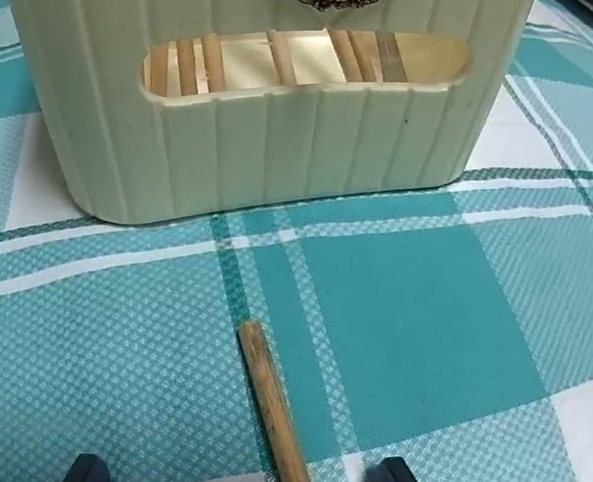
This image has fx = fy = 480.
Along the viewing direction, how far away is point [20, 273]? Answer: Looks like 0.140 metres.
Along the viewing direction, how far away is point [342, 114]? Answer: Looks like 0.143 metres.
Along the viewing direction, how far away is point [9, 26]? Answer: Looks like 0.263 metres.
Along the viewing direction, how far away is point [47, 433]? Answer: Looks like 0.108 metres.
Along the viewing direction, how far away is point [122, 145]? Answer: Looks like 0.129 metres.
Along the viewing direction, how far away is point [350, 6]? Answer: Looks like 0.112 metres.
